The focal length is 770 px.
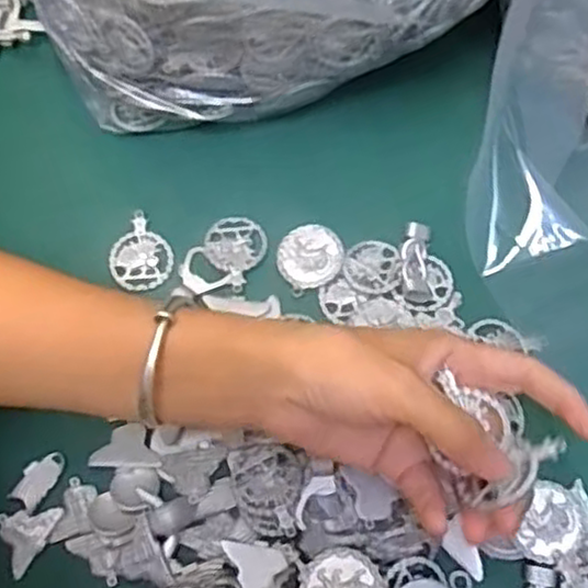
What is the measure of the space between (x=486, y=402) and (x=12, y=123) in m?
0.33

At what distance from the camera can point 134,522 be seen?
1.243ft

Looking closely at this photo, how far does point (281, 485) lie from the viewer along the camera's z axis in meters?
0.38

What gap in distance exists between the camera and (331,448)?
33.7 centimetres

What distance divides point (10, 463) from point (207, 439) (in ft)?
0.33

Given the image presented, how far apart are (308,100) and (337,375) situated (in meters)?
0.20

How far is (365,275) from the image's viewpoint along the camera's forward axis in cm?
42.5

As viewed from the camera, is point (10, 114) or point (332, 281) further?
point (10, 114)

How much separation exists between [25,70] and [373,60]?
8.73 inches

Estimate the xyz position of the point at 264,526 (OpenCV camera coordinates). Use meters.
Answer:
(-0.014, 0.112, 0.379)

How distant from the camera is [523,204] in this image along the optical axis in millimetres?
308

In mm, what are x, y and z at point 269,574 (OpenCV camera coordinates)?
(-12, 132, 371)

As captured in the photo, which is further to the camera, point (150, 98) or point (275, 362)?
point (150, 98)

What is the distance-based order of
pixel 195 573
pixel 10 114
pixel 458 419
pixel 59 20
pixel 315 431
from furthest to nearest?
pixel 10 114 → pixel 59 20 → pixel 195 573 → pixel 315 431 → pixel 458 419

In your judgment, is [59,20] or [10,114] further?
[10,114]

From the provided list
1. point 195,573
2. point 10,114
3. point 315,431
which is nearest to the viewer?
point 315,431

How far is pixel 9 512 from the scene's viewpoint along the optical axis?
0.39m

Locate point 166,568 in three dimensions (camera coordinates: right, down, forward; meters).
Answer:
(-0.060, 0.129, 0.370)

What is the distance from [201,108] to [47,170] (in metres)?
0.11

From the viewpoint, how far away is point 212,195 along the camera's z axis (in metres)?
0.47

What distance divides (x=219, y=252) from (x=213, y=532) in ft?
0.48

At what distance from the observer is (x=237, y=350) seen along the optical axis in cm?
32.1

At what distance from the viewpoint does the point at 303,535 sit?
0.37 meters
